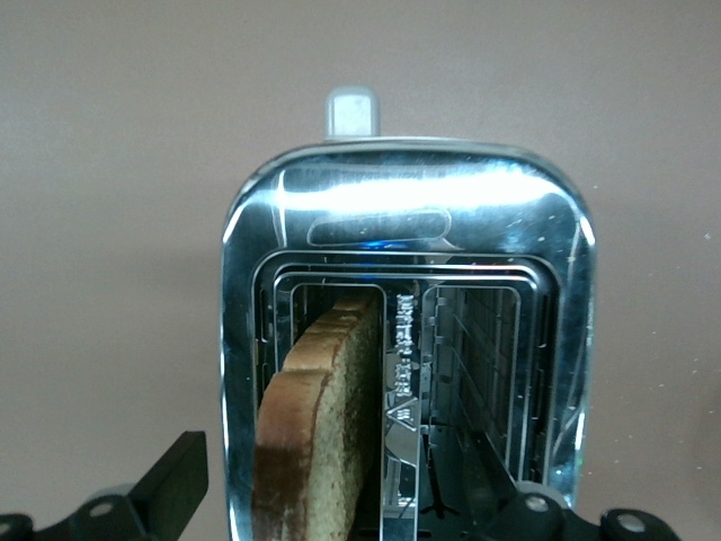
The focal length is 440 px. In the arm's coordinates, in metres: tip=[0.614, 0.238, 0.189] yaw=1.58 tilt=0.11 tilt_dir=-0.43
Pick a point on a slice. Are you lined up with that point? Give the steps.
Slice: pixel (317, 433)
Where the gripper would land: (336, 440)
Offset right in the picture ≈ -0.004 m
Offset up in the picture ≈ 0.013 m
Picture right, in the arm's axes = (cos(yaw), sin(yaw)) = (cos(1.58), sin(1.58)) = (-0.009, 1.000)
Picture up, in the arm's axes = (-sin(yaw), cos(yaw)) = (-1.000, -0.009)
Move = offset right · picture right + offset up · picture up = -0.004 · (-0.009, 1.000) + 0.013 · (-1.000, -0.009) = (-0.013, -0.004) m
Goal = tip + move = (0.614, 0.238) + (-0.013, -0.004) = (0.601, 0.234) m
Length of the move = √((-0.013)² + (-0.004)²) = 0.014 m
Lined up (within 0.02 m)? 0.014 < 0.02, so yes
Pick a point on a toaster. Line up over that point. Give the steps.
Toaster: pixel (469, 236)
Where the gripper would land: (336, 440)
Offset right in the picture ≈ 0.051 m
Offset up in the picture ≈ 0.075 m
Picture right, in the arm's axes = (cos(yaw), sin(yaw)) = (cos(1.58), sin(1.58)) = (-0.009, 1.000)
Picture up, in the arm's axes = (-sin(yaw), cos(yaw)) = (-1.000, -0.009)
Move = offset right · picture right + offset up · picture up = 0.051 · (-0.009, 1.000) + 0.075 · (-1.000, -0.009) = (-0.075, 0.050) m
Goal = tip + move = (0.614, 0.238) + (-0.075, 0.050) = (0.539, 0.288) m
Length of the move = √((-0.075)² + 0.050²) = 0.090 m
Lined up to begin with (within 0.02 m)? 0.090 ≥ 0.02, so no
